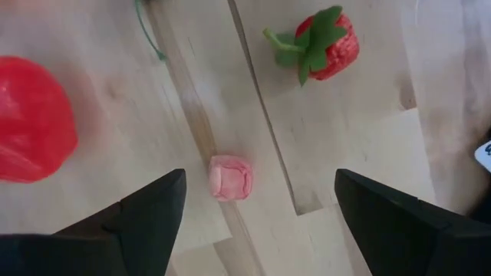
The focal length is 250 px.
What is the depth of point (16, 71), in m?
0.107
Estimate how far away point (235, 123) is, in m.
0.148
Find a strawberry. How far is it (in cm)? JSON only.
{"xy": [321, 50], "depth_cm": 10.9}
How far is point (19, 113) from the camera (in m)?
0.106
